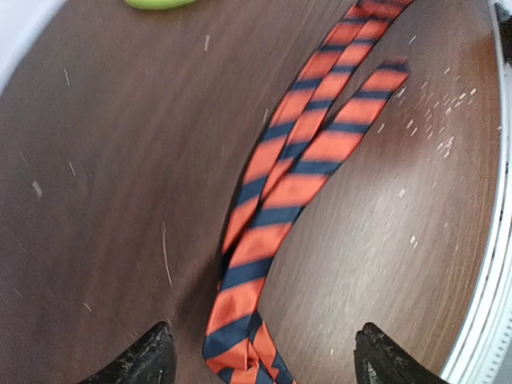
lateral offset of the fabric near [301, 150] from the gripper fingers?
right: 3.3 cm
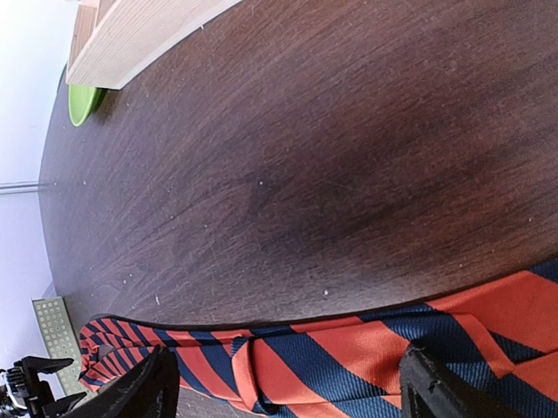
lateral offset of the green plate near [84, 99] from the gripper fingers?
left: 24.2 cm
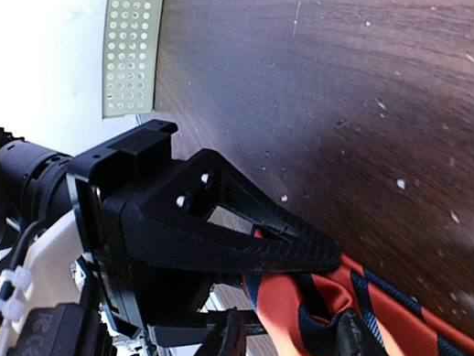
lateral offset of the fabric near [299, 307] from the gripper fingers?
right: 0.4 cm
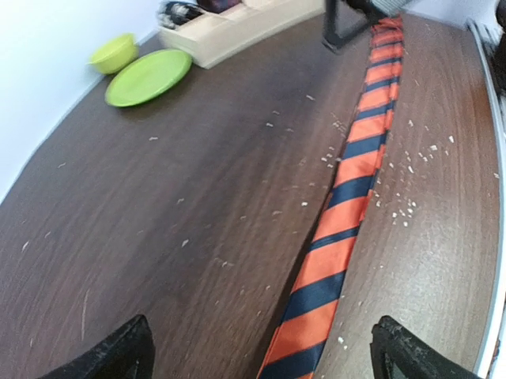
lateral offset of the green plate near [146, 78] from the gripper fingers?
left: 19.8 cm
